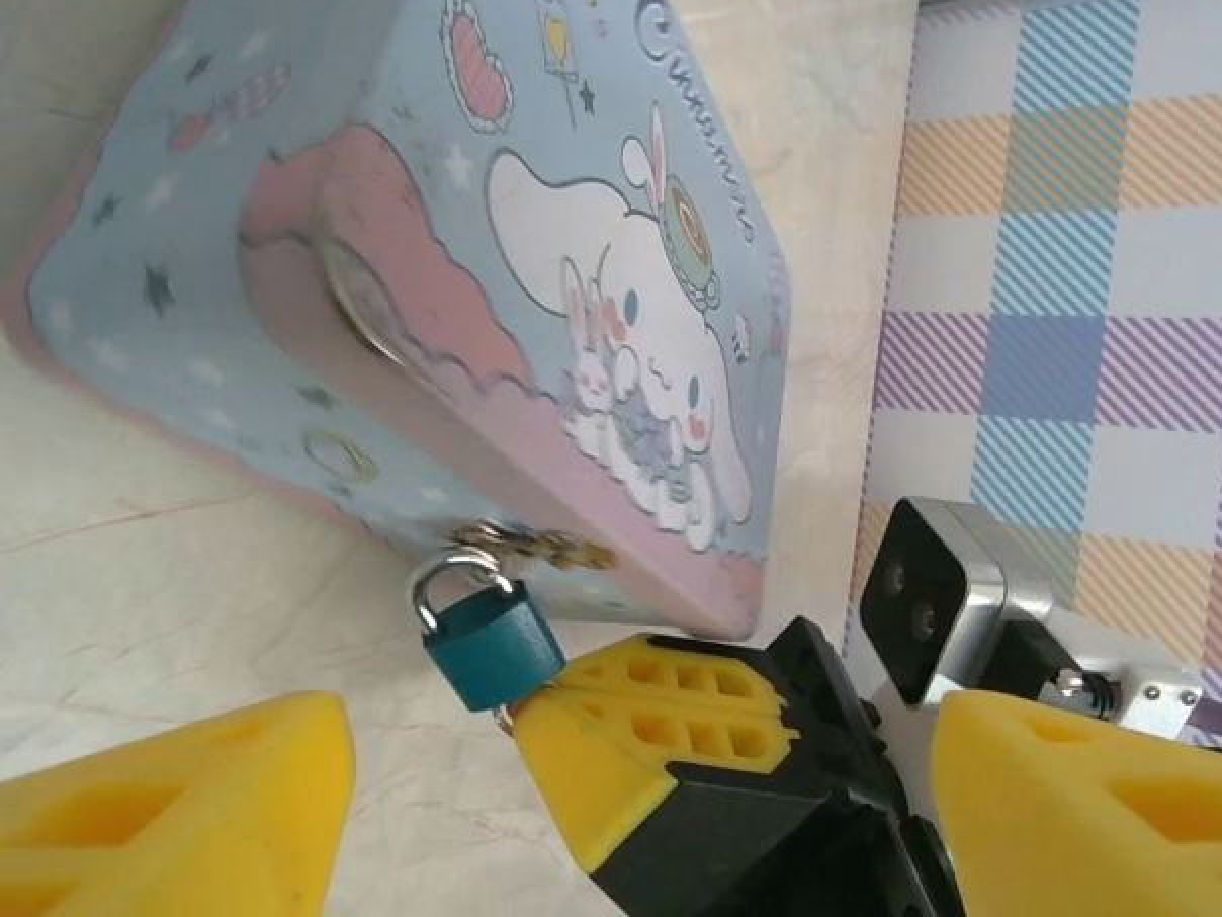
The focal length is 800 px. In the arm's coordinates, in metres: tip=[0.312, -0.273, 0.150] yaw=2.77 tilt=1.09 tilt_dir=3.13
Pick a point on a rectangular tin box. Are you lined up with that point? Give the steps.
Rectangular tin box: pixel (506, 290)
Spot straight below the gripper: (61, 570)
Error right in the picture ≈ 0.028 m
Error up in the picture ≈ 0.053 m
Picture right, in the arm's axes = (cos(yaw), sin(yaw)) = (cos(2.77), sin(2.77)) = (-0.932, 0.363)
Picture up, in the arm's axes = (-sin(yaw), cos(yaw)) = (-0.363, -0.932)
Move = error right · picture right + error up · picture up = 0.028 · (-0.932, 0.363) + 0.053 · (-0.363, -0.932) = (-0.045, -0.039) m
Goal = tip + move = (0.312, -0.273) + (-0.045, -0.039) = (0.267, -0.312) m
Length of the move = √((-0.045)² + (-0.039)²) = 0.060 m
Lined up (within 0.02 m)? 0.060 ≥ 0.02, so no
